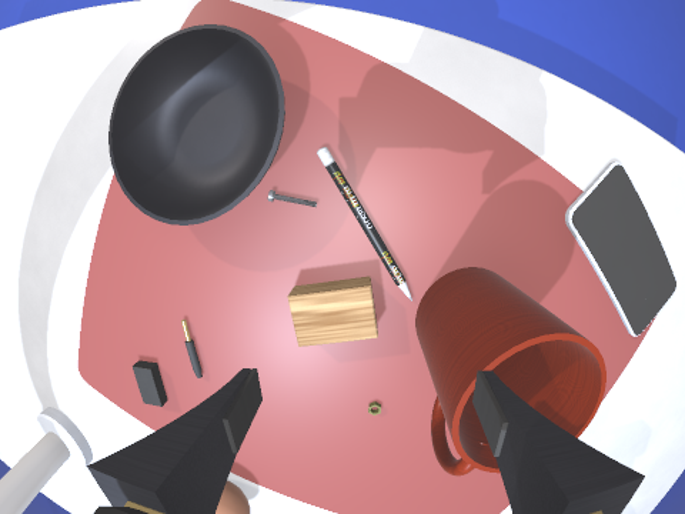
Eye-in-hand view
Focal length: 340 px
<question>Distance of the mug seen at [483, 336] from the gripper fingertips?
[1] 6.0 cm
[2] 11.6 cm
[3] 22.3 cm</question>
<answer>1</answer>
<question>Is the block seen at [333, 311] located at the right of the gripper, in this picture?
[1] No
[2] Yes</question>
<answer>1</answer>
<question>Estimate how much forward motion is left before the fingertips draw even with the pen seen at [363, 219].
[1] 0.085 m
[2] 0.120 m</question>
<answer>2</answer>
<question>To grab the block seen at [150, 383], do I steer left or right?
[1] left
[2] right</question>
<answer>1</answer>
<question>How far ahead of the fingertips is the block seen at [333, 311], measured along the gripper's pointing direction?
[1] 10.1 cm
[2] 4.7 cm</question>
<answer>1</answer>
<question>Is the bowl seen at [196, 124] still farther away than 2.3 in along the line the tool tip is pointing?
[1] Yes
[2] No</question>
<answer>1</answer>
